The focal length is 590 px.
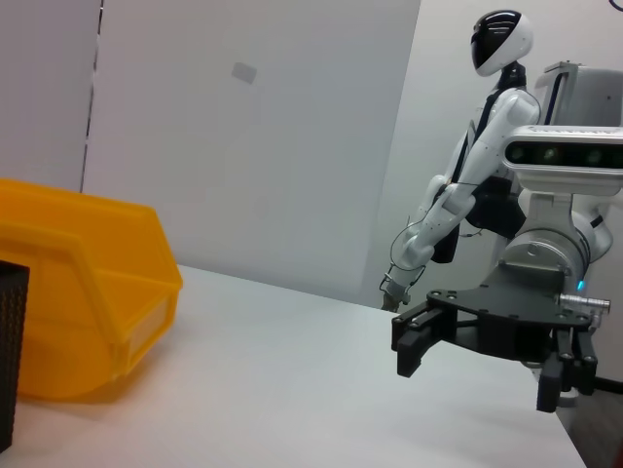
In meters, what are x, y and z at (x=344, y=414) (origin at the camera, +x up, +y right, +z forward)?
(-0.139, 0.031, 0.466)

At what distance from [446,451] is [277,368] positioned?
16.2 centimetres

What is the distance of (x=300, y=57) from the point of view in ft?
2.507

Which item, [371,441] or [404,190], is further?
[404,190]

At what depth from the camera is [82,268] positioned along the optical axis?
1.235 feet

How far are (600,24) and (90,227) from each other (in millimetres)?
2552

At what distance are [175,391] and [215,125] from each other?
42.8 cm

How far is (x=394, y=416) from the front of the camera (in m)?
0.479

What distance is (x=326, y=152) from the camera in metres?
0.781

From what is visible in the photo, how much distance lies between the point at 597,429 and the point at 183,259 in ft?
7.279

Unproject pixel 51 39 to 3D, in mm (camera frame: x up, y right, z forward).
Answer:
(225, -290, 683)

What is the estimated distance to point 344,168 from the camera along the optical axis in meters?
0.783

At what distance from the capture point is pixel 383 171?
780 mm

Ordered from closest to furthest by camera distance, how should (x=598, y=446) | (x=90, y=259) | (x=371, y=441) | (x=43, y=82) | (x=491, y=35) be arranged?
(x=90, y=259), (x=371, y=441), (x=43, y=82), (x=491, y=35), (x=598, y=446)

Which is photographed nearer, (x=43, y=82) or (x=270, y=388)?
(x=270, y=388)

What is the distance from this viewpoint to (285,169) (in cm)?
78.9

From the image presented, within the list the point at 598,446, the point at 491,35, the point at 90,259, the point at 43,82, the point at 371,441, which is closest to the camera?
the point at 90,259

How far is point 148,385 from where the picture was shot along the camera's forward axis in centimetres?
45.4

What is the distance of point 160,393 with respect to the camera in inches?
17.53

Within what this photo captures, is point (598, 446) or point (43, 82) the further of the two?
point (598, 446)

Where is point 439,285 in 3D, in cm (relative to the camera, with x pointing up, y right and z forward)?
(-22.0, 61.3, 270.9)

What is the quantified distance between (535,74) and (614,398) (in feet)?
5.074

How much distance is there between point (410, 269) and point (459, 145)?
52.9 centimetres
